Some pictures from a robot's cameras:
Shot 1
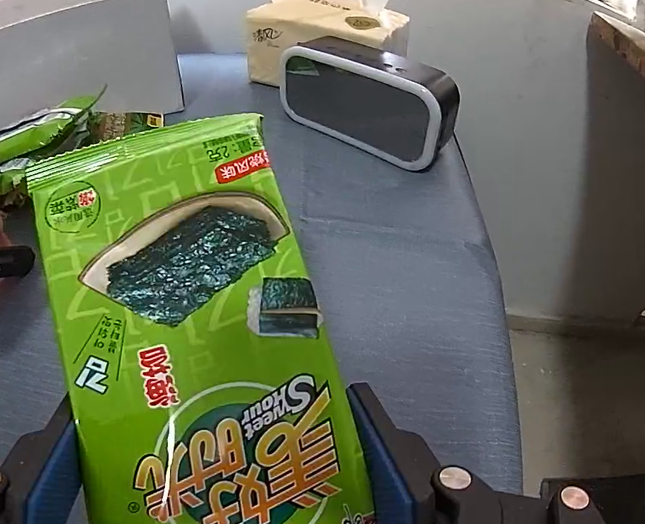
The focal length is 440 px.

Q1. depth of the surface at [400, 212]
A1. around 29.2 cm

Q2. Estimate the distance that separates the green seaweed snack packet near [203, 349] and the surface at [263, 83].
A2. around 36.3 cm

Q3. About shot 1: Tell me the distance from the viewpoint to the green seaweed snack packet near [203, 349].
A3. around 10.1 cm

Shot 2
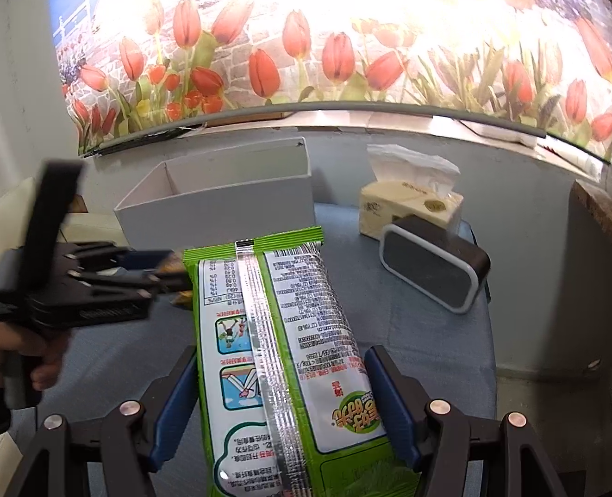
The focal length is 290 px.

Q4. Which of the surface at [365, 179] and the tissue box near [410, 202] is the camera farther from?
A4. the surface at [365, 179]

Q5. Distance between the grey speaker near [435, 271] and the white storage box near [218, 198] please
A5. around 27.8 cm

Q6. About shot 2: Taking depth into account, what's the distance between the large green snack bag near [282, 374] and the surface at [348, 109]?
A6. around 48.1 cm

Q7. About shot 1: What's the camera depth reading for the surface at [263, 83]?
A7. around 40.6 cm

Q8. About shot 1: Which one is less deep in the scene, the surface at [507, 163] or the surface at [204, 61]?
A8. the surface at [204, 61]

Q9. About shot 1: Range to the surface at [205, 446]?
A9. around 9.1 cm

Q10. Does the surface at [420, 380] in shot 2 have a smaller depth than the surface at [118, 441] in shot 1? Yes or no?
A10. no

